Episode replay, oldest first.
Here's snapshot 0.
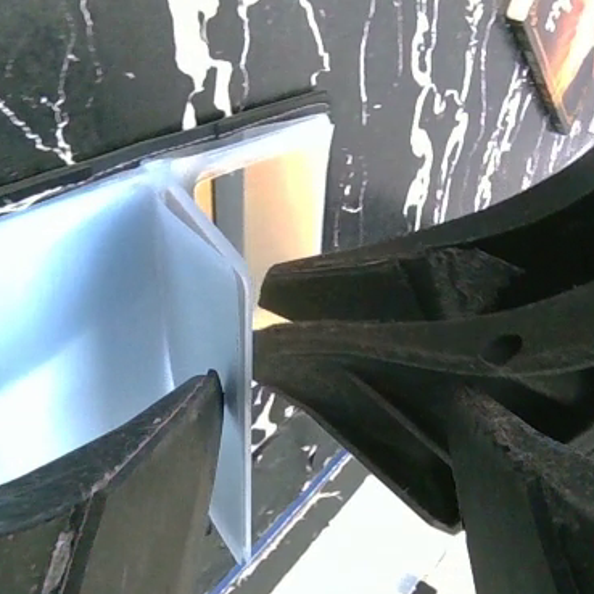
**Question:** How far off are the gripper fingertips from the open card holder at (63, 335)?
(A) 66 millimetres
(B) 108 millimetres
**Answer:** A

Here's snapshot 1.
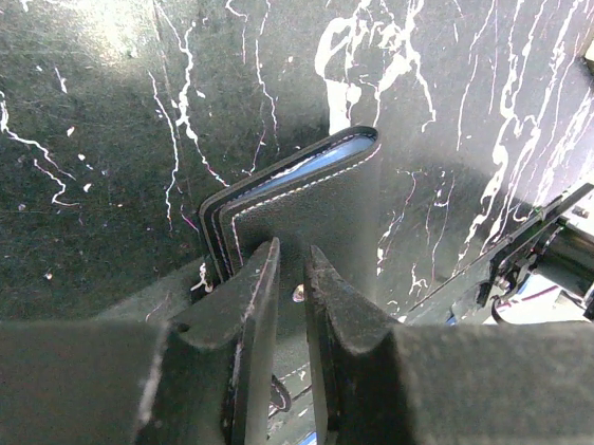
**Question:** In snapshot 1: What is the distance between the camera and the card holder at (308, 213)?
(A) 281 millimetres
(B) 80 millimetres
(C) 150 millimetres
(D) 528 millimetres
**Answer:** C

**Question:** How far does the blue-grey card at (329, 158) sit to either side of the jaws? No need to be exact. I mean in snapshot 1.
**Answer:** Right 14 millimetres

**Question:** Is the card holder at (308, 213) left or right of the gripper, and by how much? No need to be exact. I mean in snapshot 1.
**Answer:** Right 7 millimetres

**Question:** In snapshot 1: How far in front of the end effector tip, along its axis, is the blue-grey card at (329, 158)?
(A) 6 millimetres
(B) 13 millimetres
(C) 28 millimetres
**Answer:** C

